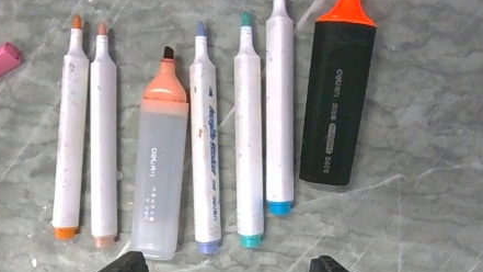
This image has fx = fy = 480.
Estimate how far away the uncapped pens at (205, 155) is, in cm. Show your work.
Physical span ≈ 11.1 cm
Edges: (201, 22), (208, 252)
Apparent span = √((208 - 201)² + (252 - 22)²) = 230 px
Distance = focal length × physical span / apparent span = 480 × 11.1 / 230 = 23.2 cm
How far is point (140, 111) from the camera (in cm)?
23.0
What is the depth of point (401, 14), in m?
0.222
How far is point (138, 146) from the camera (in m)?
0.235
